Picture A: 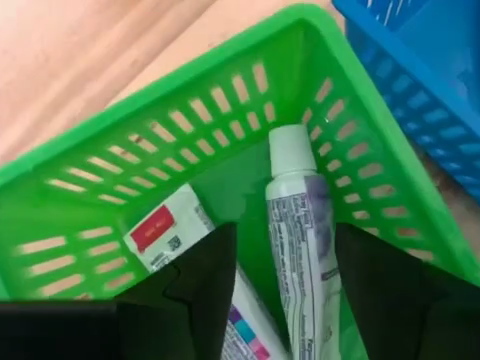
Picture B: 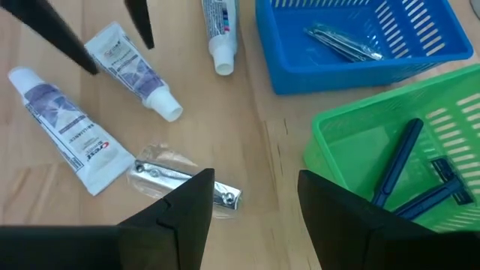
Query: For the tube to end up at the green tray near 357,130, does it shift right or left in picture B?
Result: right
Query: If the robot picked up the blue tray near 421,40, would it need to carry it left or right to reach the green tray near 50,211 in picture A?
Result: left
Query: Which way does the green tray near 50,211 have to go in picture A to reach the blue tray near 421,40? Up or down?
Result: up
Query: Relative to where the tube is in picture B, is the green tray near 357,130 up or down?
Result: down
